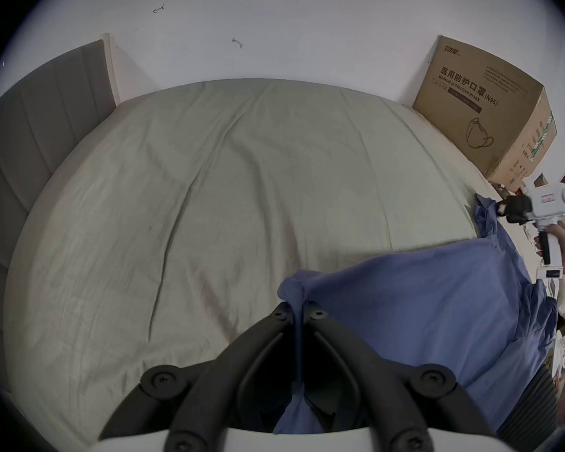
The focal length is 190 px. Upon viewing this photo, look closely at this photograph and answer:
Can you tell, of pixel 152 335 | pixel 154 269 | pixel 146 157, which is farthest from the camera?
pixel 146 157

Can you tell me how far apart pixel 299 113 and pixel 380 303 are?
1.426 feet

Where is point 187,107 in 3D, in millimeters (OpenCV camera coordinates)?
(-264, -318, 413)

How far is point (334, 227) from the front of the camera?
0.217 meters

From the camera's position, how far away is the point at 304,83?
24.43 inches

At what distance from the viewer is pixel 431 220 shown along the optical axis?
240 millimetres

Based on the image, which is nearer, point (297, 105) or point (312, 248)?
point (312, 248)

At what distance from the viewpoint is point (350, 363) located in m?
0.052

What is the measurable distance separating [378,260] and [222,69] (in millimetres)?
872

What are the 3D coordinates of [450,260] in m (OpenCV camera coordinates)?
(0.231, 0.049, 0.191)

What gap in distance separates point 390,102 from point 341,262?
0.902m

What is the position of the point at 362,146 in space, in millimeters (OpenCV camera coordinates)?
(159, -161, 340)

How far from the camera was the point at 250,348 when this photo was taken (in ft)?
0.211

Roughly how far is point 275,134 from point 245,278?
27.1 cm

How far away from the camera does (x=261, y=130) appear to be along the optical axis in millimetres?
338

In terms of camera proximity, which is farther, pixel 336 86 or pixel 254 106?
pixel 336 86

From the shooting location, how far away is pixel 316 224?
0.217m

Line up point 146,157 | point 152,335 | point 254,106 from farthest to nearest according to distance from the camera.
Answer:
point 254,106
point 146,157
point 152,335

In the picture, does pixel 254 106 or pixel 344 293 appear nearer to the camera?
pixel 344 293

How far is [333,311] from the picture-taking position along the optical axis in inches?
6.16

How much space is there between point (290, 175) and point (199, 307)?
201mm

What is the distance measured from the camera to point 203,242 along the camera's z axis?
0.192 m

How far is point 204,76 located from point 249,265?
84.1 centimetres
